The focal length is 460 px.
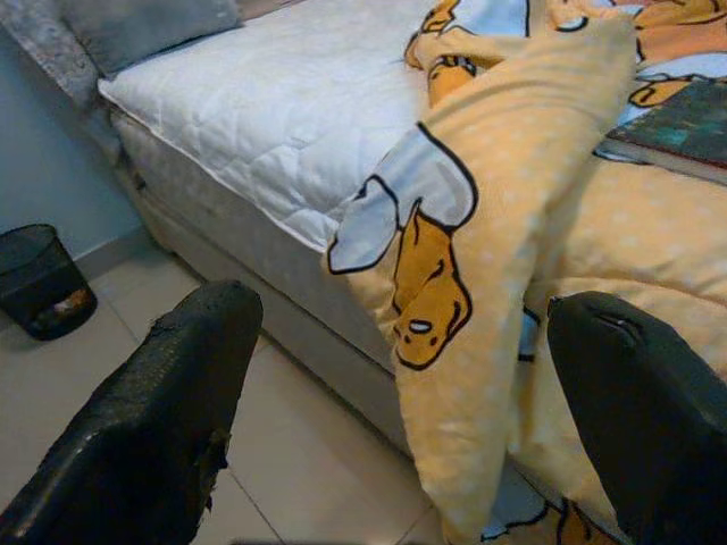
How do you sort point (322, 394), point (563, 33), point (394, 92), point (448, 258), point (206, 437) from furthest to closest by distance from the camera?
point (322, 394)
point (394, 92)
point (563, 33)
point (448, 258)
point (206, 437)

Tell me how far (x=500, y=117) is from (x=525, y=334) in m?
0.20

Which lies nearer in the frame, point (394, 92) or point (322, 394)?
point (394, 92)

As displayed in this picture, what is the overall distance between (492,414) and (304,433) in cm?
66.8

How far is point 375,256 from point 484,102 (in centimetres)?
18.8

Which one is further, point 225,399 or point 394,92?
point 394,92

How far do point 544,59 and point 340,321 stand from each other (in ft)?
1.51

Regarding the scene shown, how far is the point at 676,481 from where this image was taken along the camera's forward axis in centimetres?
6.5

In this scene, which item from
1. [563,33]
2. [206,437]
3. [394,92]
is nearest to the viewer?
[206,437]

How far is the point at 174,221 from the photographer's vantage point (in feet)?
4.04

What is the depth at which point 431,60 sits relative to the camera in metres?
0.58

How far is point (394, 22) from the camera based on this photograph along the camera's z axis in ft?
3.27

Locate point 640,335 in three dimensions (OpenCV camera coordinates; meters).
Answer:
(0.045, 0.010, 0.076)

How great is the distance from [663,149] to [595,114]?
68 mm

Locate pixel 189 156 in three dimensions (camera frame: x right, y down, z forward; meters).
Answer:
(-0.331, -0.225, 0.855)

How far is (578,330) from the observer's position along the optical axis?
90mm

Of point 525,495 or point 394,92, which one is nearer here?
point 525,495

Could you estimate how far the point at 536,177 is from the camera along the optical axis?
0.36 m

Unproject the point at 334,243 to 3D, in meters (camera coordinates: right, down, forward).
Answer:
(-0.039, -0.039, 0.539)

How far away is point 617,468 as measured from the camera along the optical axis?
0.08 metres

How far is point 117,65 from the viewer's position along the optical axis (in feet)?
3.67

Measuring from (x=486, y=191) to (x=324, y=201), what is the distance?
10.70 inches

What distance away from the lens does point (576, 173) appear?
385 mm
